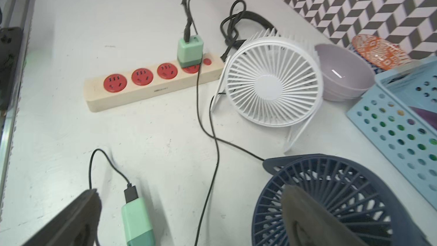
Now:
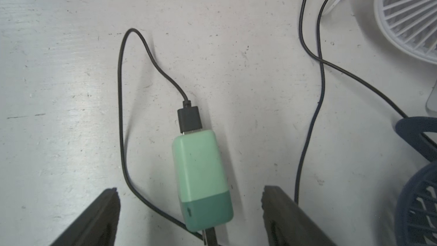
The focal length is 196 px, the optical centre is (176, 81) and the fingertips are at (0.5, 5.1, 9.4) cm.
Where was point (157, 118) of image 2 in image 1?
[116, 200]
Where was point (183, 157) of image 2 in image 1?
[126, 216]
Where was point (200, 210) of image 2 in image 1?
[136, 244]
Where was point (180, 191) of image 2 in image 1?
[126, 237]
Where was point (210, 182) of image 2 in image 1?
[141, 226]
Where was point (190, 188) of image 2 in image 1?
[130, 233]
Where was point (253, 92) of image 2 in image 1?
[176, 167]
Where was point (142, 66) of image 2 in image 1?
[105, 168]
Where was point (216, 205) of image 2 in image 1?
[146, 240]
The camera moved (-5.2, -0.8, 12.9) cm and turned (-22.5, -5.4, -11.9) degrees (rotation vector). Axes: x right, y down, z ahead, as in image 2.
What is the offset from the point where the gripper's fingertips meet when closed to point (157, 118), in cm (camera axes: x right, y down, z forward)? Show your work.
Match in image 1: (116, 200)
Lens distortion: small
Without the rotation = (116, 200) rotated by (22.5, 5.4, 11.9) degrees = (130, 100)
Shift in x = 130 - 157 = -27 px
Pixels from centre = 130 - 176 = -46 px
Depth = (focal length × move right - pixels from centre × move ahead) / shift = (196 × (-5.2) - (-46) × 12.9) / (-27) = (-1019.2 - (-593.4)) / (-27) = -425.8 / (-27) = 15.8 cm
Right of the camera ≈ -1.6 cm
Down from the camera ≈ 2.7 cm
Offset = (right, down, depth) - fingertips = (-1.6, 2.7, 15.8) - (0.5, 5.1, 9.4) = (-2.1, -2.4, 6.4) cm
Between the fingers? no
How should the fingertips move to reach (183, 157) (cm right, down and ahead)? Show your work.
Match in image 1: (126, 216)
Lens distortion: small
Without the rotation = (126, 216) rotated by (22.5, 5.4, 11.9) degrees = (136, 113)
Shift in x = 136 - 183 = -47 px
Pixels from centre = 136 - 176 = -40 px
Depth = (focal length × move right - pixels from centre × move ahead) / shift = (196 × (-5.2) - (-40) × 12.9) / (-47) = (-1019.2 - (-516)) / (-47) = -503.2 / (-47) = 10.7 cm
Right of the camera ≈ 0.4 cm
Down from the camera ≈ 3.9 cm
Offset = (right, down, depth) - fingertips = (0.4, 3.9, 10.7) - (0.5, 5.1, 9.4) = (-0.1, -1.2, 1.3) cm
Between the fingers? no
